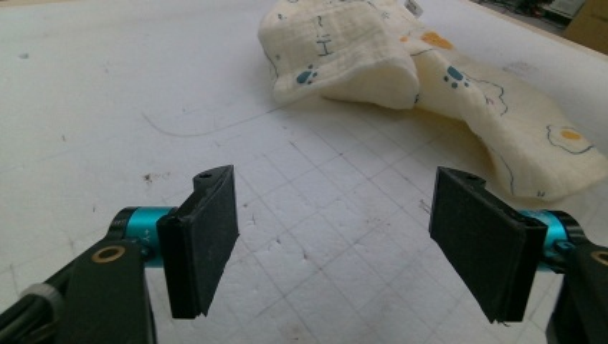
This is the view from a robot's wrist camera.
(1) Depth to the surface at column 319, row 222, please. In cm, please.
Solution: 15.5 cm
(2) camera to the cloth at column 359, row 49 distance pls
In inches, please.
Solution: 8.0 in
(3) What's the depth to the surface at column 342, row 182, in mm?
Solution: 176 mm
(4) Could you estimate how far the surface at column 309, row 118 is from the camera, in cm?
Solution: 21.2 cm
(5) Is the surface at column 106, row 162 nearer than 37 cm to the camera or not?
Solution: yes
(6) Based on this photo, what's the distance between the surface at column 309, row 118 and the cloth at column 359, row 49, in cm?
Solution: 5.5 cm
